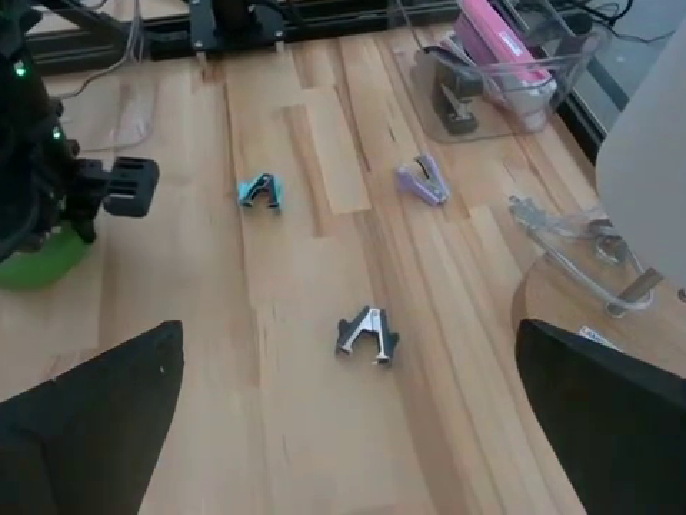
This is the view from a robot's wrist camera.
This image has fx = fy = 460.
1. The black-and-white staple remover seen at column 369, row 322, left or right of the fingertips, and how much? (in centimetres) Return JSON. Use signs: + is right.
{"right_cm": 3.9}
2. How far off is the black-and-white staple remover seen at column 369, row 322 from whoever took this picture? (in centimetres) Return JSON.
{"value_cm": 39.8}
